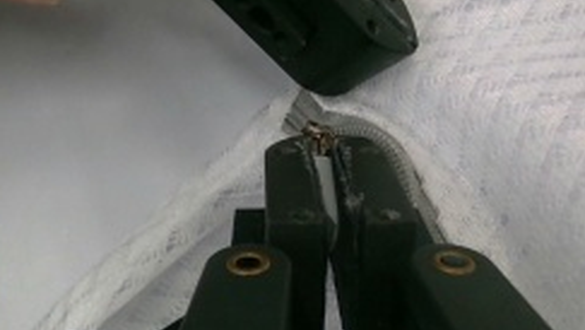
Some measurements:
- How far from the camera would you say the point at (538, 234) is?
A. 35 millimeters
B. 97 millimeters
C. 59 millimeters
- B. 97 millimeters
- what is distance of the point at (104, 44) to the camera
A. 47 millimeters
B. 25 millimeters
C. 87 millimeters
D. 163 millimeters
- D. 163 millimeters
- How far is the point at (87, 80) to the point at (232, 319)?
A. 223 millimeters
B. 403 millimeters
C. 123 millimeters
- C. 123 millimeters
